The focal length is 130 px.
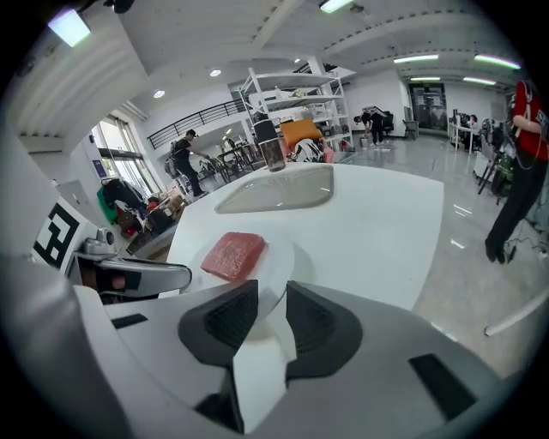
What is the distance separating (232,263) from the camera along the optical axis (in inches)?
5.29

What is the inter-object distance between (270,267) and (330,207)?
0.17 meters

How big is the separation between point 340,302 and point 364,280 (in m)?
0.07

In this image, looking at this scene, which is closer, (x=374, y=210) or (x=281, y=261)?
(x=281, y=261)

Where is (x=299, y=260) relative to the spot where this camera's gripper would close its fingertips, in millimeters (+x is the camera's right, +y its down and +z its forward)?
(41, 2, 55)

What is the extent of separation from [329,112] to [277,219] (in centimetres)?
287.0

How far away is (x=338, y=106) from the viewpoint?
7.421 ft

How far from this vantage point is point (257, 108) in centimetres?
164.9

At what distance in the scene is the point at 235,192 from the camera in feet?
1.63

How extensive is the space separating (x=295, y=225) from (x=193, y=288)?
18.2cm

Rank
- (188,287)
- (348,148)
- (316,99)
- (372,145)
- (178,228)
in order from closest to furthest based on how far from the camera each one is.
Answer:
1. (188,287)
2. (178,228)
3. (316,99)
4. (348,148)
5. (372,145)

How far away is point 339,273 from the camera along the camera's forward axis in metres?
0.13

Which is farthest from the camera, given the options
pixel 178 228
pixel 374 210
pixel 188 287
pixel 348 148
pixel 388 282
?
pixel 348 148

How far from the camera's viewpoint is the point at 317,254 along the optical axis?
0.16 m

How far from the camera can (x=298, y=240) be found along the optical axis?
0.630 ft

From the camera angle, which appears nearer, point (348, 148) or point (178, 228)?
point (178, 228)

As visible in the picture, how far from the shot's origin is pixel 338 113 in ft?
7.61

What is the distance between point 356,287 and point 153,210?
289.3cm

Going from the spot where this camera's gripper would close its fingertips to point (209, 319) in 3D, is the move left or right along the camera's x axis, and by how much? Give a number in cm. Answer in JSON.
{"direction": "left", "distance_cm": 2.5}

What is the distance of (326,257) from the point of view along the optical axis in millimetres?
151

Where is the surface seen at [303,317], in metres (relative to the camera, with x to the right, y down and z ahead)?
(0.021, 0.070, 0.077)

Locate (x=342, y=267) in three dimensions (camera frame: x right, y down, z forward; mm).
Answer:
(79, 57, 132)

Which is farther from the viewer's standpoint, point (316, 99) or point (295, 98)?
point (316, 99)

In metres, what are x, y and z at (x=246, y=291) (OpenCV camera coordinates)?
(-0.019, 0.054, 0.085)

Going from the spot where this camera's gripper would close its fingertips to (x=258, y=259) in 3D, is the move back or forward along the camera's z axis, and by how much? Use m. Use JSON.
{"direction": "forward", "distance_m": 0.032}

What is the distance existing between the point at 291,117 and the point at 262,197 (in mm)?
1947

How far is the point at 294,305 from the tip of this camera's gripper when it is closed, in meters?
0.03
